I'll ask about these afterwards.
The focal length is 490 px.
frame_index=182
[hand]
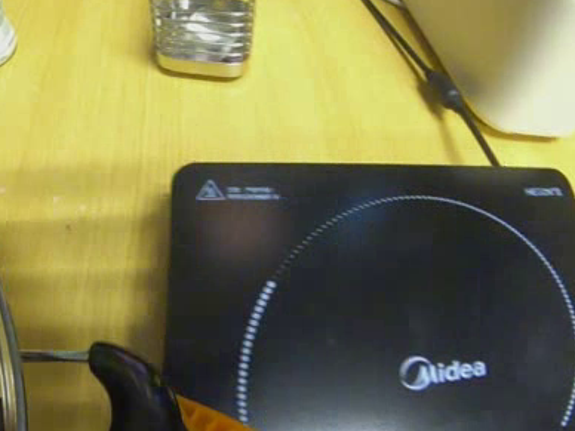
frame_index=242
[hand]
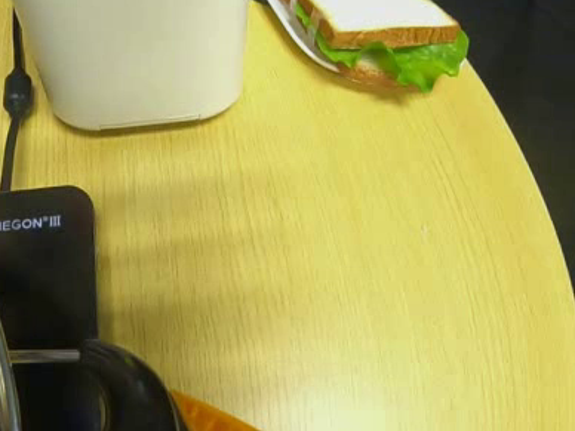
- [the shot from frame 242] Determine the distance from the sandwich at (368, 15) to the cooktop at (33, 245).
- 25.6 centimeters
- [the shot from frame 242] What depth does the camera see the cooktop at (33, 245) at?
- 18.9 centimeters
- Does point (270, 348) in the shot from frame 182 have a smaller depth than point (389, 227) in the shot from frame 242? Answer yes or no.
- Yes
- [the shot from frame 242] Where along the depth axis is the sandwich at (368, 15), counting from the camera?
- 28.9 centimeters
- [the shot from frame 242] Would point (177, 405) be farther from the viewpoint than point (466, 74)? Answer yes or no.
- No
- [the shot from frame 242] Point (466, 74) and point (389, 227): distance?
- 16.6 centimeters
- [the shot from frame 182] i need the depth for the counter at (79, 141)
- 31.7 centimeters
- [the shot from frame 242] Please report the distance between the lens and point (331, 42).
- 28.8 centimeters
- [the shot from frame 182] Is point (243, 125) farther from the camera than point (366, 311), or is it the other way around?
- Point (243, 125)
